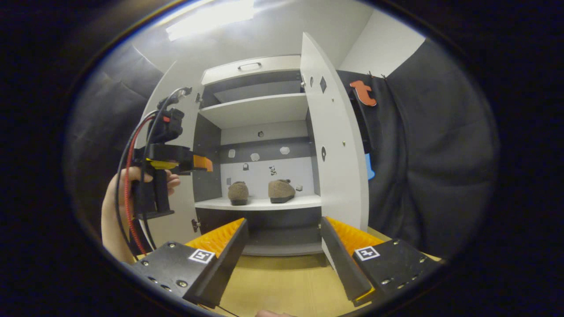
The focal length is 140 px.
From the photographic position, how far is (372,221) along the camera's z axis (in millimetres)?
734

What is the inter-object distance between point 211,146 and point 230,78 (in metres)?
0.397

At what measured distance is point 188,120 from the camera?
44.0 cm

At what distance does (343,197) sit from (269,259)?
0.483m

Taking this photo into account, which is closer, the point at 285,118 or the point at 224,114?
the point at 224,114

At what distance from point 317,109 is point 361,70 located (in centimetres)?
161.7

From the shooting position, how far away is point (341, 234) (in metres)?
0.104

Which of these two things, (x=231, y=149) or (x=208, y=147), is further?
(x=231, y=149)

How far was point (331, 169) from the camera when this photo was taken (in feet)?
0.966

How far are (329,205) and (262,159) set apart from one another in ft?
1.599

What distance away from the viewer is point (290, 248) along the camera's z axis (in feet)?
1.488

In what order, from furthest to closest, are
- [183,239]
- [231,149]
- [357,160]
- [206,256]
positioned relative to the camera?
[231,149] → [183,239] → [357,160] → [206,256]

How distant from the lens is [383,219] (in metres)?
0.730

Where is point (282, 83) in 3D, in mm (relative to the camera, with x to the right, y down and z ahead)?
(-1, -448, 614)

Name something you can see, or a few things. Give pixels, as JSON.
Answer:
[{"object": "wooden floor", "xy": [282, 285]}]

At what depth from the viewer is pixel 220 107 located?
0.525m

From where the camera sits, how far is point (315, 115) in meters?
0.386

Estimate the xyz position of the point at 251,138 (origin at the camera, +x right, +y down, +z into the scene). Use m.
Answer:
(-0.170, -0.146, 0.748)
